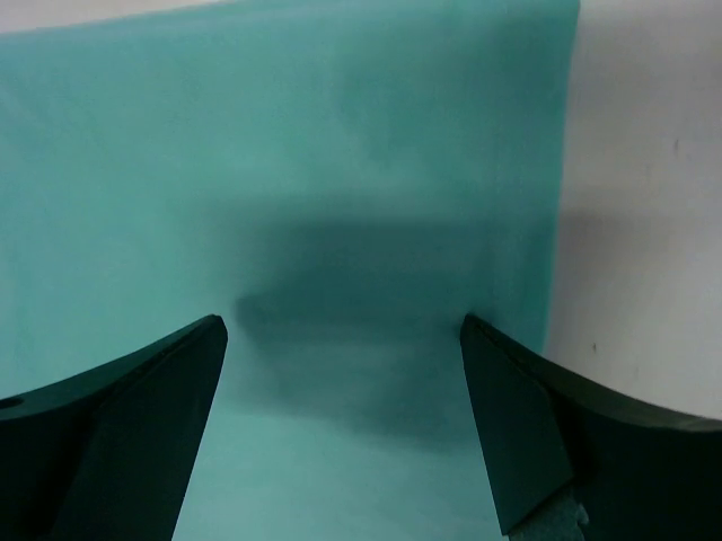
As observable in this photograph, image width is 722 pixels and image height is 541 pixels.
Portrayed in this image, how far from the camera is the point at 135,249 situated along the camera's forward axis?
15.7 centimetres

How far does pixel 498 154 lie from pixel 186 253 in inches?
4.21

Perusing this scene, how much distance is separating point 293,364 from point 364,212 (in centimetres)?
6.8

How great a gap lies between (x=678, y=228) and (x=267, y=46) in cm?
12.5

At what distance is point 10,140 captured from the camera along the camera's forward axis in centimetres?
14.6

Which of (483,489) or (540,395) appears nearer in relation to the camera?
(540,395)

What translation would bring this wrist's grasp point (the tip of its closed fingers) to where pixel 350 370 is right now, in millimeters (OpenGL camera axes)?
(2, -18, -16)

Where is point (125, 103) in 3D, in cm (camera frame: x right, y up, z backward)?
(-7.2, 5.3, -13.3)

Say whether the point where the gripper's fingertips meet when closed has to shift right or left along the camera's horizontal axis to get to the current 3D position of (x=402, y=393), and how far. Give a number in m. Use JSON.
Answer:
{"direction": "right", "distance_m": 0.022}

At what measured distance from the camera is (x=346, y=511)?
0.204 m

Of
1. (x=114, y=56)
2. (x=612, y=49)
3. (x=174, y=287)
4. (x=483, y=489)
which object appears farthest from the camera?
(x=483, y=489)

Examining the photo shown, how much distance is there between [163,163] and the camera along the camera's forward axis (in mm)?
140

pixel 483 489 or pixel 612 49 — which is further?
pixel 483 489

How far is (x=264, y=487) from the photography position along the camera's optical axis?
0.207 m

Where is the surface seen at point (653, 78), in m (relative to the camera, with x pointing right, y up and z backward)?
(0.072, 0.049, -0.108)

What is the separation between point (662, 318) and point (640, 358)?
0.053 ft

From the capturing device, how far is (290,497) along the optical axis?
8.14 inches

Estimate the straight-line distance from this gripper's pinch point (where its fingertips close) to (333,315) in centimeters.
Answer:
0.8

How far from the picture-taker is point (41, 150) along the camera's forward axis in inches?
5.73

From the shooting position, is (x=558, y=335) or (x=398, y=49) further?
(x=558, y=335)

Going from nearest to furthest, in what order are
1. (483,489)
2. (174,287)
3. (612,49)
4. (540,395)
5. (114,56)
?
(540,395) → (612,49) → (114,56) → (174,287) → (483,489)

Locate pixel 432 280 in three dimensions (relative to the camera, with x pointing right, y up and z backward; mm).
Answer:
(23, -1, -143)

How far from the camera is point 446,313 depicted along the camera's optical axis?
0.484 ft

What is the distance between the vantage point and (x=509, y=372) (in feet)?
0.341

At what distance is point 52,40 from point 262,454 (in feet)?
0.558

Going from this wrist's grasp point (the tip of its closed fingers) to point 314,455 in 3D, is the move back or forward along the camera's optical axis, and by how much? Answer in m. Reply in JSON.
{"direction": "forward", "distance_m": 0.041}
